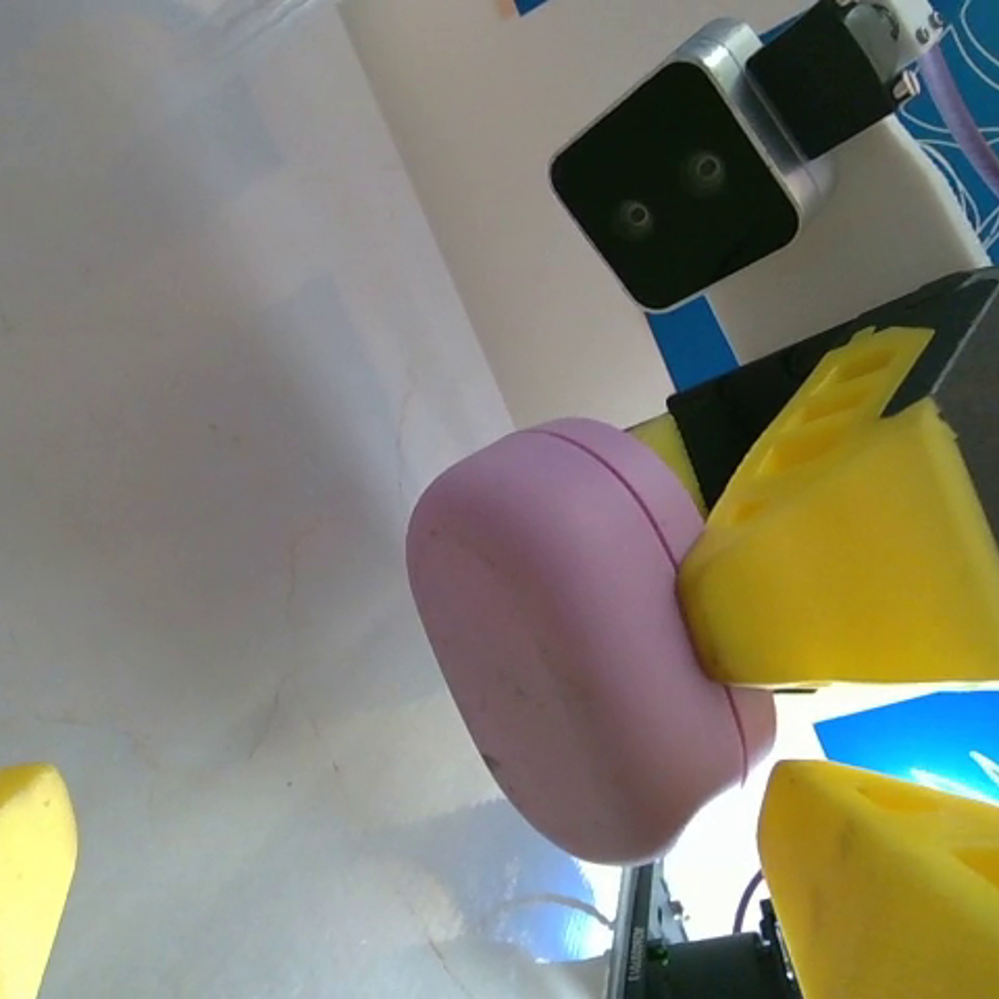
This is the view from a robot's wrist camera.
In the pointing direction, the distance still to close between the jaws and the pale pink oval case located at (550, 542) is 0.018 m.
Lining my fingers up with the pale pink oval case located at (550, 542) takes a sideways move of 0.016 m right.
